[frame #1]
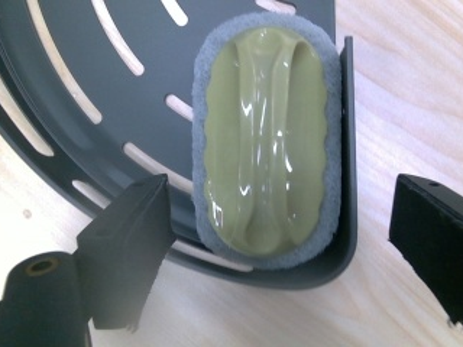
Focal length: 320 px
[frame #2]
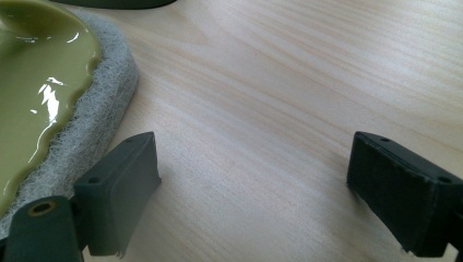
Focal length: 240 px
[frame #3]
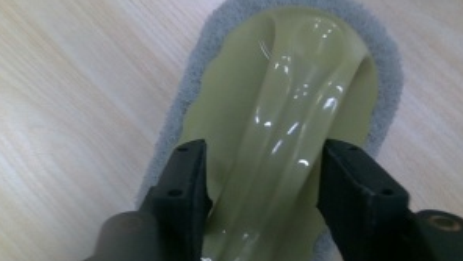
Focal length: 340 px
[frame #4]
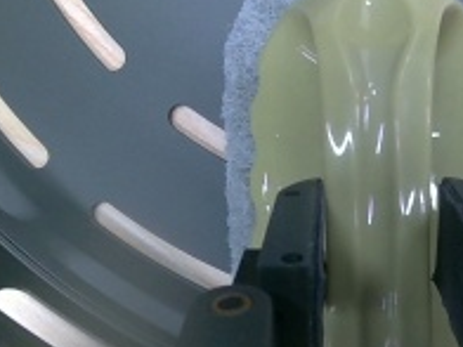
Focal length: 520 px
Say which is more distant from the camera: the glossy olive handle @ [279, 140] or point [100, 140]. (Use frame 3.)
point [100, 140]
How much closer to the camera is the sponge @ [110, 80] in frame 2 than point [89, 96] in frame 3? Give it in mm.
50mm
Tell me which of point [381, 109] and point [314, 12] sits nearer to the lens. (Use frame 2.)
point [381, 109]
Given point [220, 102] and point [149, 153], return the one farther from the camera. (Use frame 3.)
point [149, 153]
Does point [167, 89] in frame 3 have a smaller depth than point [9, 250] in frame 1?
yes
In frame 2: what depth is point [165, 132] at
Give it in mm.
112mm
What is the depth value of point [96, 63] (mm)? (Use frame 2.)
105mm
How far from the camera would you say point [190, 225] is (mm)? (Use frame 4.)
169mm
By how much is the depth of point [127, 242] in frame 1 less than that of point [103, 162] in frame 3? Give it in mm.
86mm
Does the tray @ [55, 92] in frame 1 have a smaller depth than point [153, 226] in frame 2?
no
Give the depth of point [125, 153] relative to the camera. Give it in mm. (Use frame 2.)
73mm
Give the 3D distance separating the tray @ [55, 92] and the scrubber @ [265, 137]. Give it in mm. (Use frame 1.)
143mm
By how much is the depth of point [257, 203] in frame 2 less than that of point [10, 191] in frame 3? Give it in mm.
63mm
